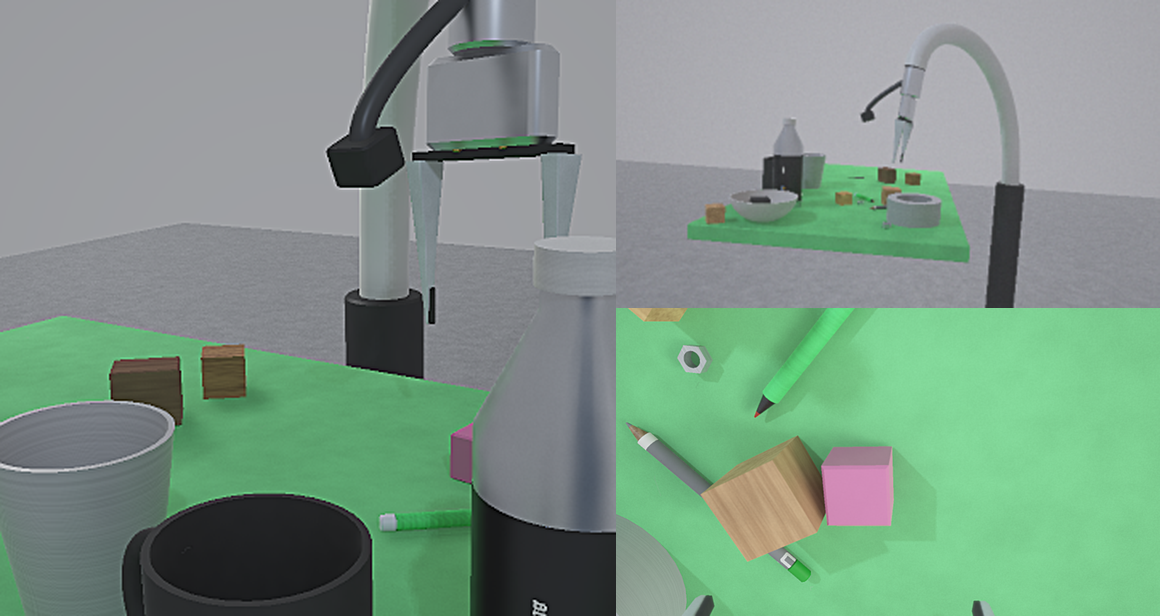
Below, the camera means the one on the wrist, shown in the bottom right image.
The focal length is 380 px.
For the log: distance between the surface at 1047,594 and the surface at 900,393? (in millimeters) 150
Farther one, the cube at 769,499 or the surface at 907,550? surface at 907,550
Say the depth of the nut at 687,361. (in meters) 0.194
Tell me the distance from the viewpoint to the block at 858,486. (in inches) 7.1
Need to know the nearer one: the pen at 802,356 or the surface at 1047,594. pen at 802,356
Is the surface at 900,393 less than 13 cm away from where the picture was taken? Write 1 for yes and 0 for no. 0
